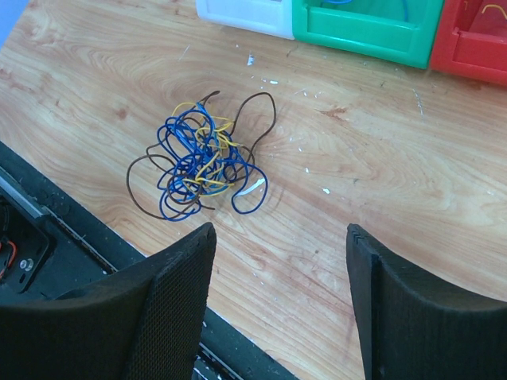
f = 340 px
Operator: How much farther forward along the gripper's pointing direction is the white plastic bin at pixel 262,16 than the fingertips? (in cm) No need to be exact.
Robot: Around 24 cm to go.
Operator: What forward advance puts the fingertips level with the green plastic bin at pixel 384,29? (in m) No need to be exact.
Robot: 0.18 m in the pointing direction.
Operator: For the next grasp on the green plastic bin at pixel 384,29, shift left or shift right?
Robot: Looks like right.
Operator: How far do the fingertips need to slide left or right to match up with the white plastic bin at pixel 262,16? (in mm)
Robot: From here, 25 mm to the left.
